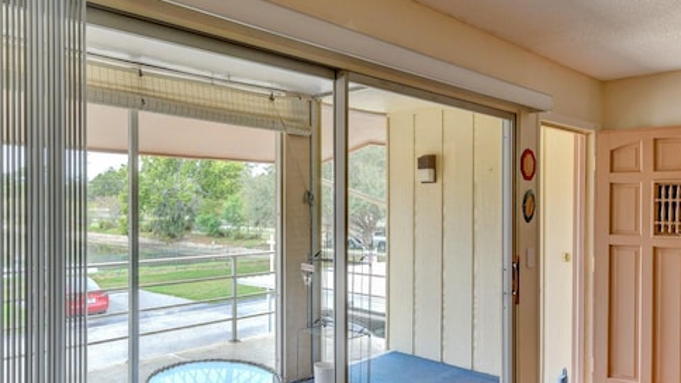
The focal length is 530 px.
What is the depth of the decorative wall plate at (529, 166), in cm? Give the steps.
Opposite edges: (528, 148), (527, 181)
True span ~ 19.4 cm
Span in pixels = sqrt((528 - 527)**2 + (181 - 148)**2) = 33 px
Distance = focal length * true span / span in pixels = 530 * 19.4 / 33 = 311.6 cm
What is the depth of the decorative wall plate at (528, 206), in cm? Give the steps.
Opposite edges: (529, 189), (529, 222)
True span ~ 19.5 cm
Span in pixels = 222 - 189 = 33 px
Distance = focal length * true span / span in pixels = 530 * 19.5 / 33 = 313.2 cm
